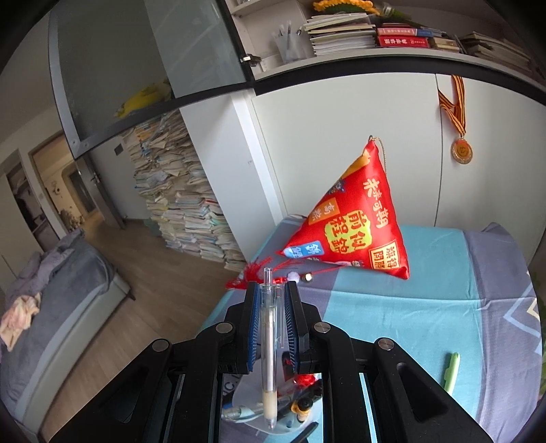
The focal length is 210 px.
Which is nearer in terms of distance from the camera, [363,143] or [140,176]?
[363,143]

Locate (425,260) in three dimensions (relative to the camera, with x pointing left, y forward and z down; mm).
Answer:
(-263, 287, 47)

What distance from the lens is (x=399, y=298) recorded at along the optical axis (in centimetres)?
25.6

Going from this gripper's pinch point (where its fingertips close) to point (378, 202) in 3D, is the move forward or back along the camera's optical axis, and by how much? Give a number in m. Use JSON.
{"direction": "forward", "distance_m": 0.125}

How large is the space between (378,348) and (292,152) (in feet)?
2.006

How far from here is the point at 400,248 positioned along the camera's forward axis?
266 mm

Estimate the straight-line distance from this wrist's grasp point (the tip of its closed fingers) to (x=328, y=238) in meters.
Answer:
0.173

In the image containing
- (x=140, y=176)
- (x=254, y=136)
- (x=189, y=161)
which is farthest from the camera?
(x=140, y=176)

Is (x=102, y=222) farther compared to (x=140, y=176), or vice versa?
(x=102, y=222)

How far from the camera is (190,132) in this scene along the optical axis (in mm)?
639

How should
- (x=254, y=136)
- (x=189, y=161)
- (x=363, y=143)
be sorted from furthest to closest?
(x=189, y=161)
(x=254, y=136)
(x=363, y=143)

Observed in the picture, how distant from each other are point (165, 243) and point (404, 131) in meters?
1.885

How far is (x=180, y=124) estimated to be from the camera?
0.737 meters

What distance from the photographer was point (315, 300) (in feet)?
1.004

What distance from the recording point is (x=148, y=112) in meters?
0.298

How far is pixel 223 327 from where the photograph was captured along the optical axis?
0.252ft

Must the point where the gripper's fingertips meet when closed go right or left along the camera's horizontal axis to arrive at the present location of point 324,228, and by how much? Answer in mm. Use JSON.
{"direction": "right", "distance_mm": 72}

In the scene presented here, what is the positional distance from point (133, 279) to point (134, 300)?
28.5 centimetres

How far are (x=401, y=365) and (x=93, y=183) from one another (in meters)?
3.511

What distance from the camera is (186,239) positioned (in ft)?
4.460

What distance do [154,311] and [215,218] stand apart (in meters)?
0.708

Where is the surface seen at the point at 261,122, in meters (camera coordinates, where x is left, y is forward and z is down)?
(0.030, 0.577, -0.338)

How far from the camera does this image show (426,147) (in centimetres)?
39.6

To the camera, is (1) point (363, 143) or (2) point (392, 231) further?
(1) point (363, 143)

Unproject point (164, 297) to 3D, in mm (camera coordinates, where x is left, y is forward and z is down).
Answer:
(679, 1169, 412)

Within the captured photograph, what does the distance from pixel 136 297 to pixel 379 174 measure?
157.6 centimetres

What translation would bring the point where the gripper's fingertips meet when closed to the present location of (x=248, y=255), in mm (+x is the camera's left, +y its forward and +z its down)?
(102, 820, 67)
